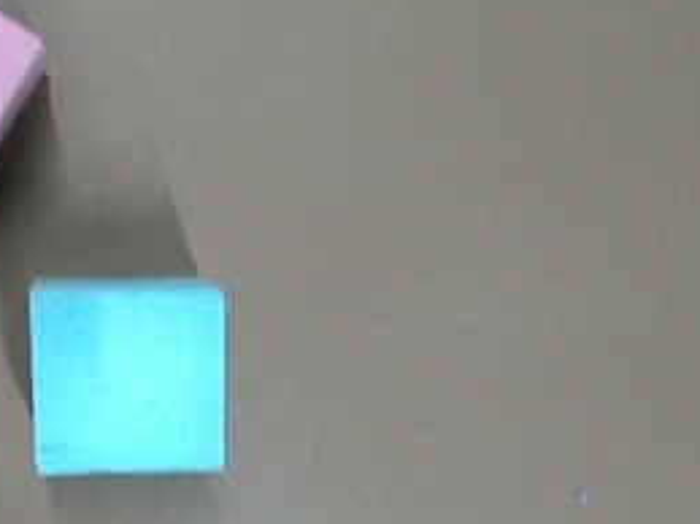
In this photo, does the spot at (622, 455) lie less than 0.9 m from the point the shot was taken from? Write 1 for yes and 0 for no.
1

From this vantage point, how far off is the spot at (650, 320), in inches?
approx. 17.1 in

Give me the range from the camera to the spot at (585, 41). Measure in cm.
approx. 42.2 cm

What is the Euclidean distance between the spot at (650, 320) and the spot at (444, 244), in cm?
approx. 9.0 cm

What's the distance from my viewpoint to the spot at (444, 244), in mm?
approx. 412 mm

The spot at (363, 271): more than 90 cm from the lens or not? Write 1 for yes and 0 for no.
0

